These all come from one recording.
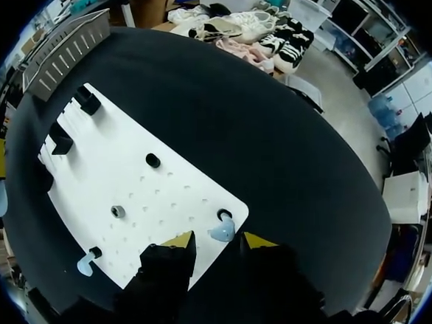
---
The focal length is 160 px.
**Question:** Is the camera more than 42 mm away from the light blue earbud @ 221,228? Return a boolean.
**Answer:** True

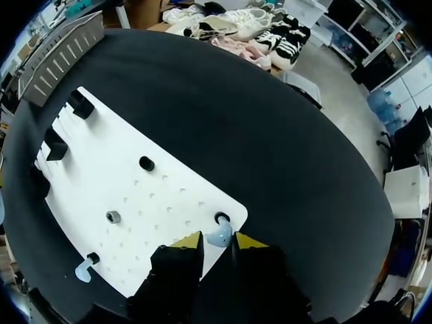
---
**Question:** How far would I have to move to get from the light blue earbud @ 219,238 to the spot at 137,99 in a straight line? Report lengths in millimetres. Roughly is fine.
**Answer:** Roughly 171 mm

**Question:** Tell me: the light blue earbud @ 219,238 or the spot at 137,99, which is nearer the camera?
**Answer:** The light blue earbud @ 219,238

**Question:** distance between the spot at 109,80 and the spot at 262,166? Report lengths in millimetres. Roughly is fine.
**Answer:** Roughly 239 mm

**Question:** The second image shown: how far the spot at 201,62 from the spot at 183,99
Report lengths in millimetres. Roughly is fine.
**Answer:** Roughly 69 mm

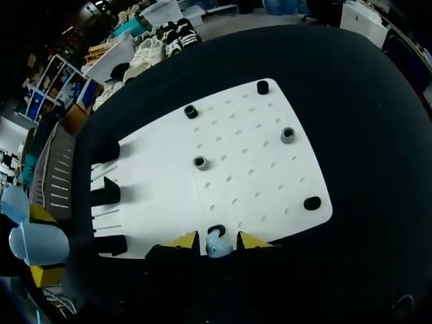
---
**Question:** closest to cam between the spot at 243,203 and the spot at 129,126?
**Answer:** The spot at 243,203

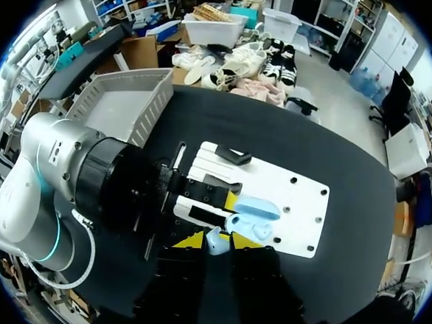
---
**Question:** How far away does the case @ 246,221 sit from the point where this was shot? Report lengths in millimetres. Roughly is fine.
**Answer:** Roughly 142 mm

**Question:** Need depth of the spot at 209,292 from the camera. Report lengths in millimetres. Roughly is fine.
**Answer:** Roughly 218 mm

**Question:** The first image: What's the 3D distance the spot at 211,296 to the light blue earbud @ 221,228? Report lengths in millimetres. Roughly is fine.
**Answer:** Roughly 93 mm

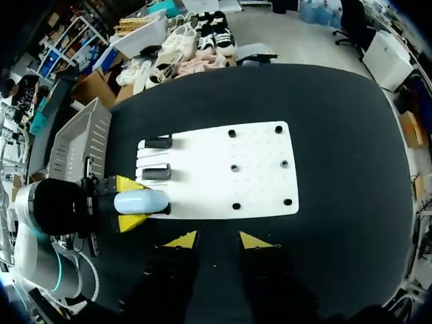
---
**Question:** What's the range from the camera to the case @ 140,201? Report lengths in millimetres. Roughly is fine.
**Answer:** Roughly 123 mm

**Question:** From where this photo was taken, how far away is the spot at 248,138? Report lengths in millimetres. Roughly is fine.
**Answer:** Roughly 257 mm

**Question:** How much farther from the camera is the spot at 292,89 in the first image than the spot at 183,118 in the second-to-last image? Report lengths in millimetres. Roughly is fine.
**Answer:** 596 mm

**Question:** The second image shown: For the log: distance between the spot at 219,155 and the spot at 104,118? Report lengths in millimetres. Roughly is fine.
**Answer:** Roughly 139 mm

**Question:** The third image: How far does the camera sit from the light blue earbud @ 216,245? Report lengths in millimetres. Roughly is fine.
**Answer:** Roughly 88 mm

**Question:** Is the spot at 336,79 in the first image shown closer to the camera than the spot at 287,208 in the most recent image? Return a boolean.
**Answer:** False

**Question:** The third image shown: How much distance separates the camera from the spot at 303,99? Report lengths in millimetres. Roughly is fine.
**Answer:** Roughly 142 mm

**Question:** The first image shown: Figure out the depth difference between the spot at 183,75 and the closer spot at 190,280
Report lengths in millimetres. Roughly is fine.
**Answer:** Roughly 62 mm

